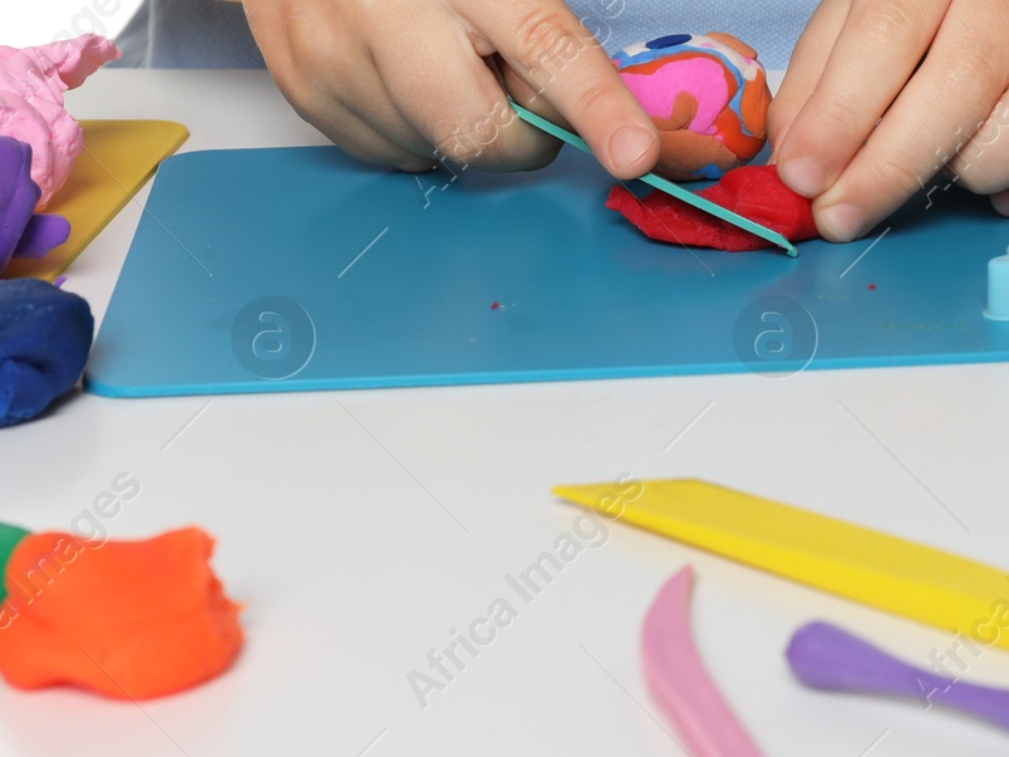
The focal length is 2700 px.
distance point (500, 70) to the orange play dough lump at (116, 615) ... 7.7 inches.
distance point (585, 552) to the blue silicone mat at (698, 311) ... 3.7 inches.
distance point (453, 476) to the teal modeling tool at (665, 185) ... 4.1 inches.
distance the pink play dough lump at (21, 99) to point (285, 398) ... 4.6 inches.
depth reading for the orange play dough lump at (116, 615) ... 15.6 inches.
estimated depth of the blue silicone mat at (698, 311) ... 20.0 inches.
